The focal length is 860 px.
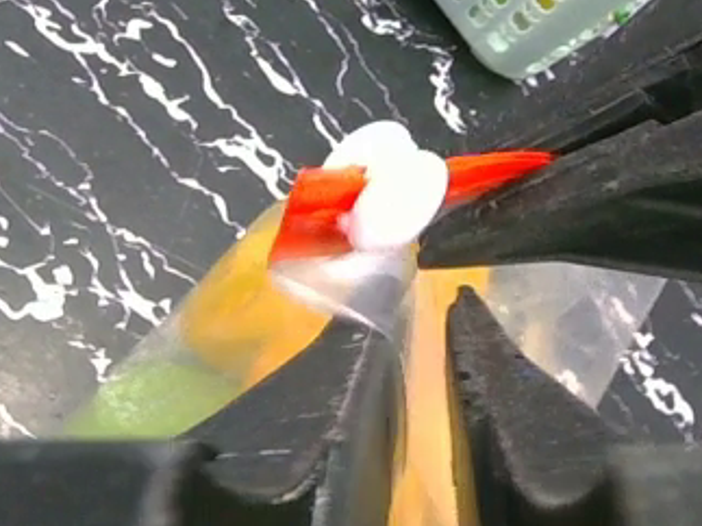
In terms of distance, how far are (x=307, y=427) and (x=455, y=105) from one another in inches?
18.55

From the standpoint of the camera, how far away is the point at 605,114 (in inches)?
5.37

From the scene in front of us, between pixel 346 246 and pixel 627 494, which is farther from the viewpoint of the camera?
pixel 346 246

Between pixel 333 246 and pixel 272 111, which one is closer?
pixel 333 246

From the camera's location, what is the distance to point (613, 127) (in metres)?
0.138

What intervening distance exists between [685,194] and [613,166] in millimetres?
18

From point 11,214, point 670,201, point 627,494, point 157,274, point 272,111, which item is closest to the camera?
point 627,494

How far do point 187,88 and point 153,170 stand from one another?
0.178 feet

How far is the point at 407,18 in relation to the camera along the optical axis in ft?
1.802

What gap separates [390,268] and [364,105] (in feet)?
1.168

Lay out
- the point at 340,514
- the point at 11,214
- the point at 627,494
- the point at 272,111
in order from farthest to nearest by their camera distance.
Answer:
1. the point at 272,111
2. the point at 11,214
3. the point at 340,514
4. the point at 627,494

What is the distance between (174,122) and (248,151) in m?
0.039

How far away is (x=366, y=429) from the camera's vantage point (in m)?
0.097

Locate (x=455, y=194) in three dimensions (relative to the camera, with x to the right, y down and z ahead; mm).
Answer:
(18, -12, 145)

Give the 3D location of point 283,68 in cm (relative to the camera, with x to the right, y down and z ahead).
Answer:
(-3.6, -10.7, 46.4)

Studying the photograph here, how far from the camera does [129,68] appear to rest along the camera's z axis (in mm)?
405

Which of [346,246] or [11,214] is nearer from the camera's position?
[346,246]

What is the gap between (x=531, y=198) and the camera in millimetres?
138

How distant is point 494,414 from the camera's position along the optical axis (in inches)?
3.47

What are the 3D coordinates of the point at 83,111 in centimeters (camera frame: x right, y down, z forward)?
(-11.7, -6.7, 38.1)

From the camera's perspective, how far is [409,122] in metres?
0.504

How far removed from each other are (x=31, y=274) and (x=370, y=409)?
0.268 metres

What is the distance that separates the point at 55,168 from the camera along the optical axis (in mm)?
362
